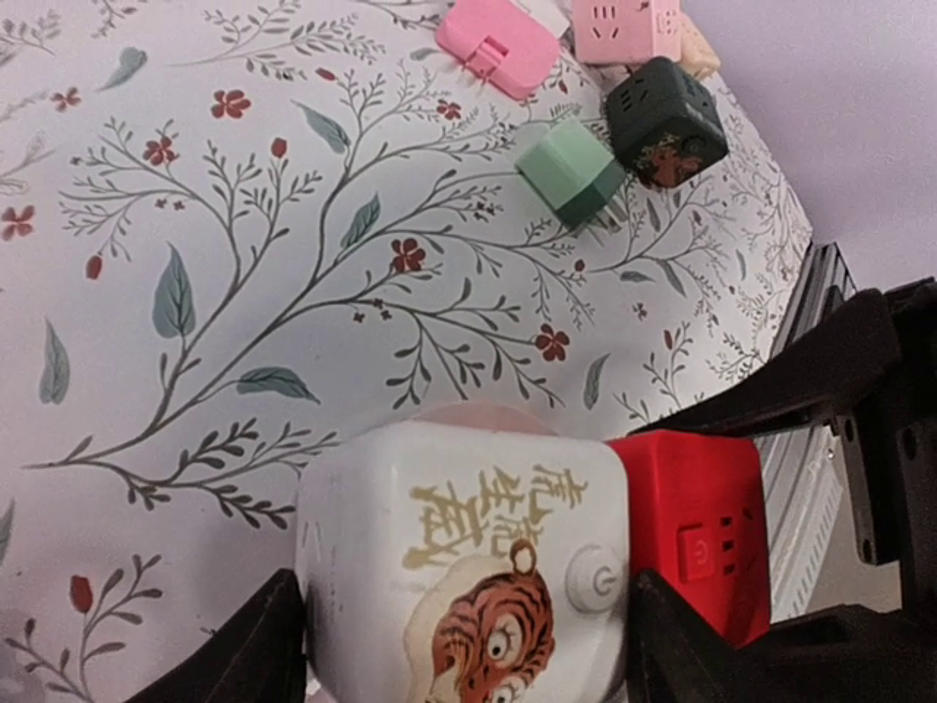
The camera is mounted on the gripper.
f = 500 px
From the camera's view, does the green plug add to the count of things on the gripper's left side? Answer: no
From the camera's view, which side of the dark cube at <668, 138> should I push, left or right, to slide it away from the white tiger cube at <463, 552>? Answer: left
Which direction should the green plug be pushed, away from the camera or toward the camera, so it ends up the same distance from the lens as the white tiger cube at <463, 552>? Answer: toward the camera
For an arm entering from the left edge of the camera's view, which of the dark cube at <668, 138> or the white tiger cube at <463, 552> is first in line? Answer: the white tiger cube
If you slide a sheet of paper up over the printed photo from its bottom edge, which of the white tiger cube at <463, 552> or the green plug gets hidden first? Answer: the white tiger cube
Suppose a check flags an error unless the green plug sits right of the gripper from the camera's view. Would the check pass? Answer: yes
